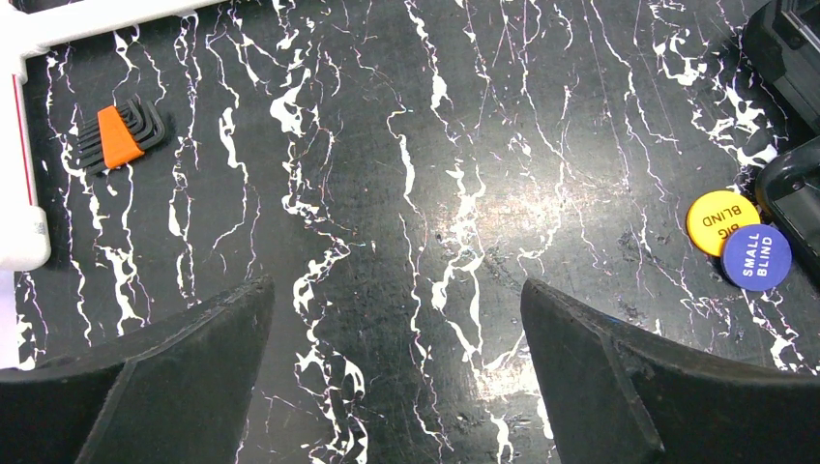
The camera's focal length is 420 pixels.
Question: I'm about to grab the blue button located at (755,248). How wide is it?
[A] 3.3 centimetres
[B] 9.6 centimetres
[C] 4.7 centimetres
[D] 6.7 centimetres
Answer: [C] 4.7 centimetres

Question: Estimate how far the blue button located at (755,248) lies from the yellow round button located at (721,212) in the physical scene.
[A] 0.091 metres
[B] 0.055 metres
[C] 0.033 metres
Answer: [C] 0.033 metres

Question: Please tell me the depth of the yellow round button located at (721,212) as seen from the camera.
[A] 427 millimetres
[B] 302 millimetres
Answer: [B] 302 millimetres

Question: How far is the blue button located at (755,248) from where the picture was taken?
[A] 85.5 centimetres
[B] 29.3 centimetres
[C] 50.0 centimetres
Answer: [B] 29.3 centimetres

